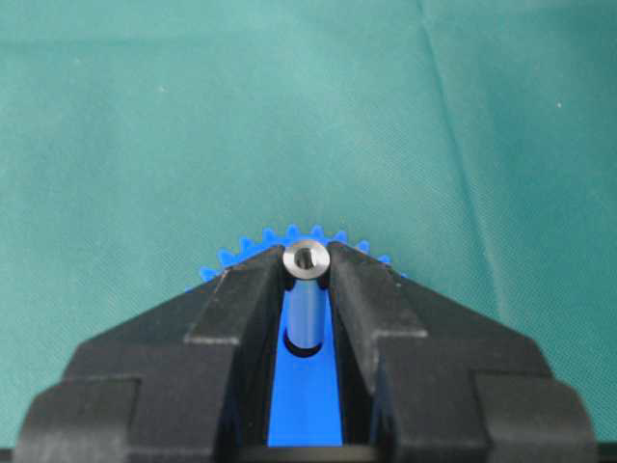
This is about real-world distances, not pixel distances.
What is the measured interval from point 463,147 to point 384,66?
0.167 feet

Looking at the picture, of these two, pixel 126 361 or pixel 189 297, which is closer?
pixel 126 361

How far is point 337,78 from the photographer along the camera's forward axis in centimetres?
27.0

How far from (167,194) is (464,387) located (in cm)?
18.9

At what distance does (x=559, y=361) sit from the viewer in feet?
0.714

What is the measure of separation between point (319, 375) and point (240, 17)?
16.9cm

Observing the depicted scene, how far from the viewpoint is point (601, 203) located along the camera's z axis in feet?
0.797

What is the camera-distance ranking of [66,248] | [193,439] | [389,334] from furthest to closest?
[66,248]
[389,334]
[193,439]

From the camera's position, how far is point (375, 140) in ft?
0.843

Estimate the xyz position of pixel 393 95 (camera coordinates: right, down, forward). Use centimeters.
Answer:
(3.8, -6.2, 26.6)

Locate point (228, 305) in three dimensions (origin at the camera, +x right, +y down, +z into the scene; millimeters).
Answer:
(-13, 11, 106)

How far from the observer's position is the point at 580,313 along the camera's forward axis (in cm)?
22.5

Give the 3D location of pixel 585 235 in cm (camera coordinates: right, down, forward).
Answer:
(10.7, -0.2, 23.7)

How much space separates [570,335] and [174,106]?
0.590ft

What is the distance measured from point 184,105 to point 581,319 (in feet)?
0.582

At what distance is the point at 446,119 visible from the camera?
10.26 inches

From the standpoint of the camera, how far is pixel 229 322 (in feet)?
0.318

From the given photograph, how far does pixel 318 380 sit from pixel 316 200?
0.247 feet

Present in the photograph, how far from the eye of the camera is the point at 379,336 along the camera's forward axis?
9.1 cm

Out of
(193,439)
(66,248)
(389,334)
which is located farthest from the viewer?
(66,248)

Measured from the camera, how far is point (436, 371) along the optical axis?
0.270ft

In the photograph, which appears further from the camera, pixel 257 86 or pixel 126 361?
pixel 257 86

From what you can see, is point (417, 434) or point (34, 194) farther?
point (34, 194)
